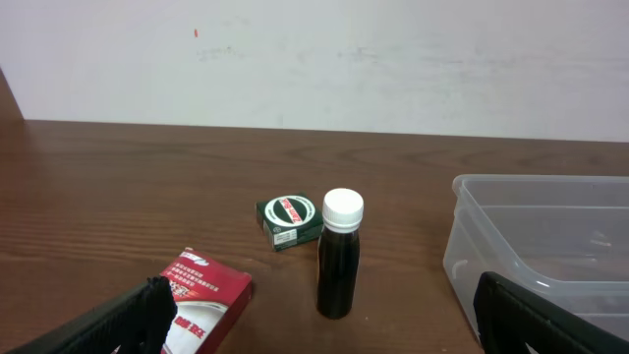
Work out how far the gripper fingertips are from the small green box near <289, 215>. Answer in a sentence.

Distance from the claw tips to the small green box near <289, 215> is estimated at 257 mm.

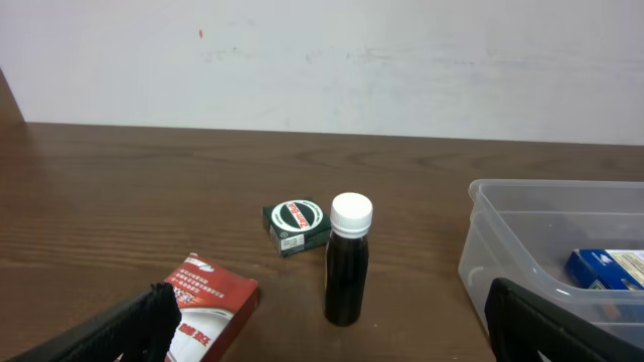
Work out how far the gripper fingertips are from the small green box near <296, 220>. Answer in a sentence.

Distance from the claw tips to the small green box near <296, 220> is estimated at 257 mm.

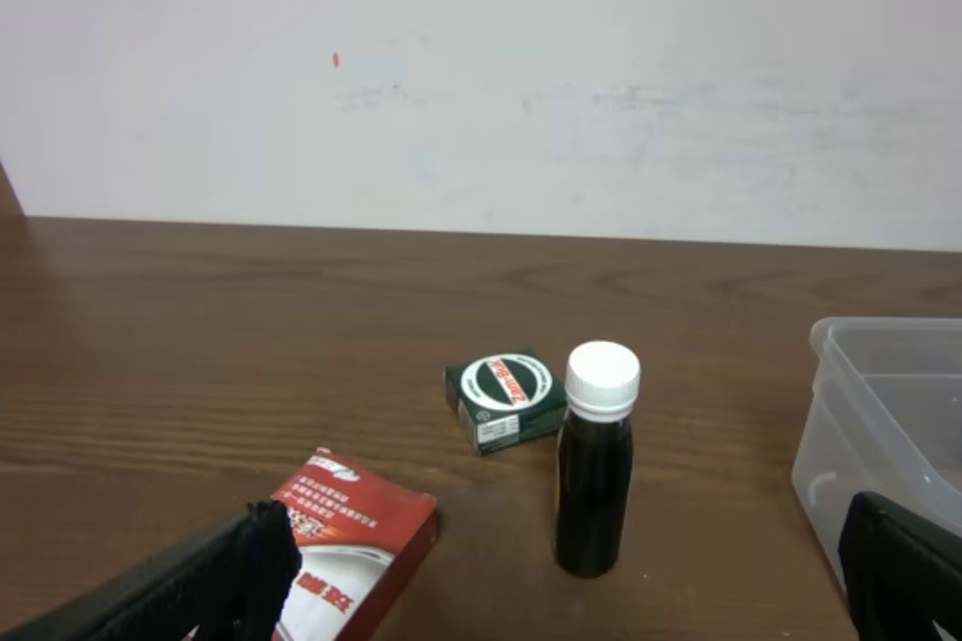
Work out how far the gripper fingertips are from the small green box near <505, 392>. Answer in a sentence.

Distance from the claw tips to the small green box near <505, 392> is estimated at 256 mm.

